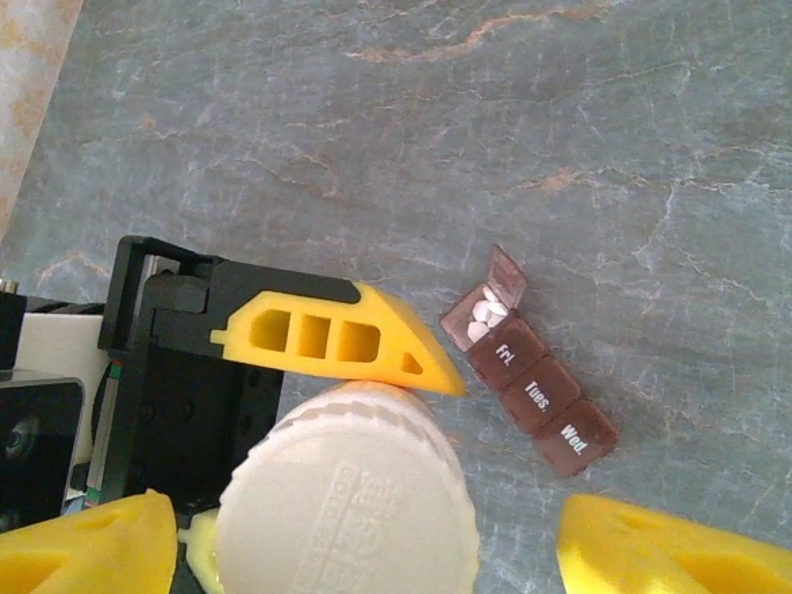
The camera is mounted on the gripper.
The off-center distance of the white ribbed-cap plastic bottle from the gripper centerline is 3 millimeters to the left.
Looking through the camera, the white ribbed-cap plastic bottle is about 78 millimeters away.
